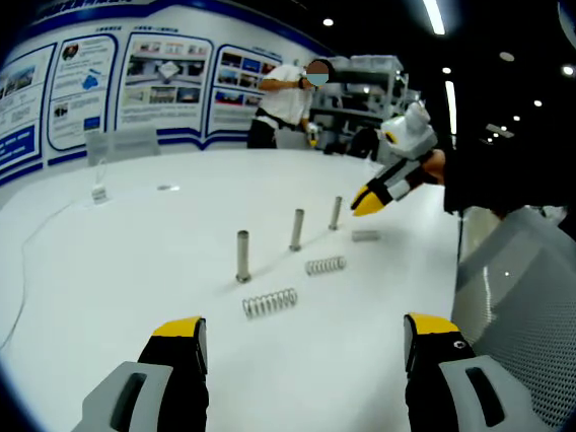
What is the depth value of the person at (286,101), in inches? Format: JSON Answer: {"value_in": 58.5}
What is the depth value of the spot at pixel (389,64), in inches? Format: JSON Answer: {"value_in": 65.2}
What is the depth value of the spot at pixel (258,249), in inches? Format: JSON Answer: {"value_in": 11.4}
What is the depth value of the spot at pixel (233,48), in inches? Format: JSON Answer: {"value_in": 73.8}
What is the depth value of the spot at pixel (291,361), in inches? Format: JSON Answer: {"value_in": 5.6}
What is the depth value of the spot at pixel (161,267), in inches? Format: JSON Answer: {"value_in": 8.7}
